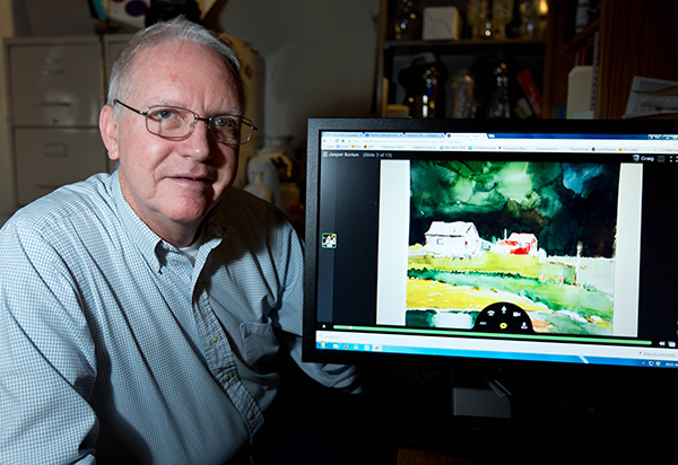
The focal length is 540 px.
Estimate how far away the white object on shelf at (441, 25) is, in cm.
229.9
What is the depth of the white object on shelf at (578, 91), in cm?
142.8
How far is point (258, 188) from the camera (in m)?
2.424
